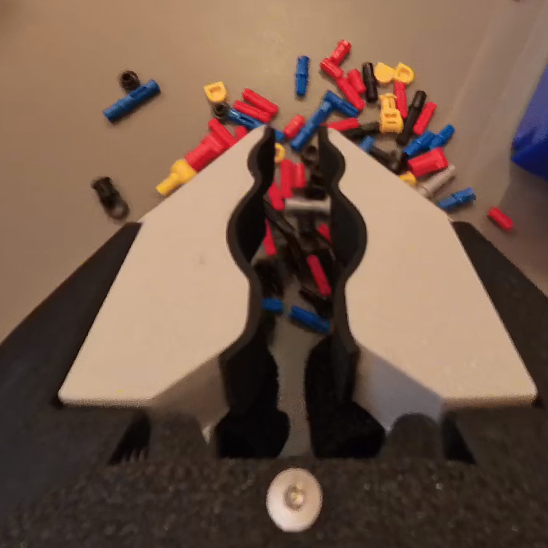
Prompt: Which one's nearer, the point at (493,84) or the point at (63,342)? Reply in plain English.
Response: Looking at the point at (493,84) and the point at (63,342), the camera sits closer to the point at (63,342).

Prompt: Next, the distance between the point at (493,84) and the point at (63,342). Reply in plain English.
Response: The straight-line distance between the point at (493,84) and the point at (63,342) is 189 millimetres.

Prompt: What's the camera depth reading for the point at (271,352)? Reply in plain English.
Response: Seen from the camera, the point at (271,352) lies at a depth of 181 millimetres.

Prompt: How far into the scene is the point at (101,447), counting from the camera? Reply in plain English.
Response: The camera is separated from the point at (101,447) by 65 millimetres.

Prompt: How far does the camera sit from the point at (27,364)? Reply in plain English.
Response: Seen from the camera, the point at (27,364) lies at a depth of 75 millimetres.

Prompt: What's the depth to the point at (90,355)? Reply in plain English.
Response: The estimated depth of the point at (90,355) from the camera is 75 millimetres.

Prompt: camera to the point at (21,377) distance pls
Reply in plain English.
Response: Looking through the camera, the point at (21,377) is about 73 millimetres away.

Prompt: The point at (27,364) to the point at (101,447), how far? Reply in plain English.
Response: Measured point to point, the point at (27,364) and the point at (101,447) are 19 millimetres apart.

